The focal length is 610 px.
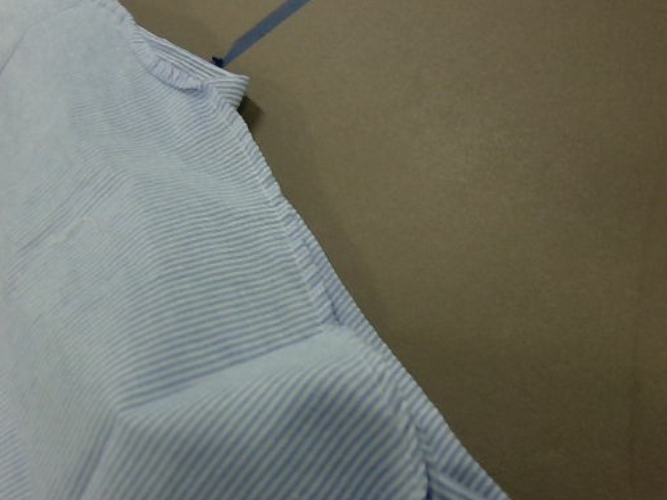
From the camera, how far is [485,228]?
0.203 metres

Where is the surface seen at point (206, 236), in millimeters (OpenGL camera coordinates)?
(-44, 5, -213)

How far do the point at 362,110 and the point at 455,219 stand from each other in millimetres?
66

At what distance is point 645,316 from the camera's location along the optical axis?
0.567 ft

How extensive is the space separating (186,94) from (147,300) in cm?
11.5

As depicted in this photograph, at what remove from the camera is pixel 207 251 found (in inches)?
8.21

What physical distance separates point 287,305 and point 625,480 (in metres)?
0.109

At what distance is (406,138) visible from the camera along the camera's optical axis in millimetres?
232

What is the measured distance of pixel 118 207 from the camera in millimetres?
227

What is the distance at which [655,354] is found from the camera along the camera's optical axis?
168 mm

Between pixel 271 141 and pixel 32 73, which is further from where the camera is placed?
pixel 32 73

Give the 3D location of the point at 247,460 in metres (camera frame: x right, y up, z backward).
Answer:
(-0.022, -0.055, -0.160)

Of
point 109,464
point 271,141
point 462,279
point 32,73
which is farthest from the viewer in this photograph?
point 32,73

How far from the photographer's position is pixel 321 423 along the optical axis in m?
0.162

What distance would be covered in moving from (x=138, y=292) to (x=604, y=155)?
0.514 ft

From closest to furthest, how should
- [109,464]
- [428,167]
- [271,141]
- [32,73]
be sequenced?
[109,464]
[428,167]
[271,141]
[32,73]

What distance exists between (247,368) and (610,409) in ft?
0.334

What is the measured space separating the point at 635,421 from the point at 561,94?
113 millimetres

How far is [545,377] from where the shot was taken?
0.176 meters

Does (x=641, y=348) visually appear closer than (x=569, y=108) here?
Yes

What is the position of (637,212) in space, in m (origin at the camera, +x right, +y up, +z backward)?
(0.093, 0.011, -0.186)

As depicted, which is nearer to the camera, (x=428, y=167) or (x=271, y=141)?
(x=428, y=167)

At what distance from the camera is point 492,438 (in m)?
0.174
